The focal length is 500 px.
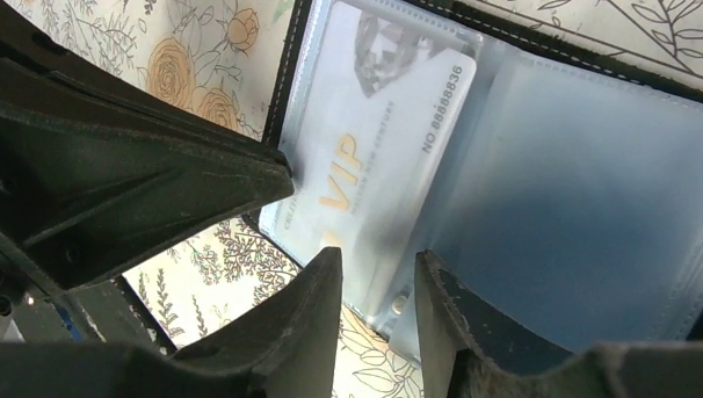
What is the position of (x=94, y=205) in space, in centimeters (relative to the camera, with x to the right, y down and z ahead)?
(-7.6, 0.2, 15.3)

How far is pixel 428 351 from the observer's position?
111 millimetres

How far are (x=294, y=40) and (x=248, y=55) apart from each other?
0.030 meters

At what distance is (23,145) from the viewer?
0.142 meters

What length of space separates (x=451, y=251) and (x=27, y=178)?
12.4 centimetres

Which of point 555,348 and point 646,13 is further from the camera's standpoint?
point 646,13

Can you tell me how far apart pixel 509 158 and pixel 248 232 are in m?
0.120

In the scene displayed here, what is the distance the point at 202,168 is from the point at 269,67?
5.6 cm

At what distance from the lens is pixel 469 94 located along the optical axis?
134 mm

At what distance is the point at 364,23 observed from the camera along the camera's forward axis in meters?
0.152

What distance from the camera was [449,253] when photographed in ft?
0.465

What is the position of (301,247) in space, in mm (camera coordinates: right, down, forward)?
(-18, 17, 180)

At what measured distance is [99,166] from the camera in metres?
0.152

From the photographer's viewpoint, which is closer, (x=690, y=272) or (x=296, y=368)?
(x=296, y=368)

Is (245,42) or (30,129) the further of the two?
(245,42)

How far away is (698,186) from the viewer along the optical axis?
0.099m

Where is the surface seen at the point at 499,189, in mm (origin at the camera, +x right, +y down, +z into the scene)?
(39, -2, 130)

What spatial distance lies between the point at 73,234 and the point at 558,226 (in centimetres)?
14.5

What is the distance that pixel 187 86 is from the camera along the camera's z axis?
0.230 metres

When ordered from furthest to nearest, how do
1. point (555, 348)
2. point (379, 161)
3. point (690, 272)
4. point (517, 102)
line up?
point (379, 161)
point (517, 102)
point (690, 272)
point (555, 348)

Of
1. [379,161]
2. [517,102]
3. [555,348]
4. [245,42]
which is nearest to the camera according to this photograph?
[555,348]

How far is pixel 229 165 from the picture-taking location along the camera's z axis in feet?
0.525
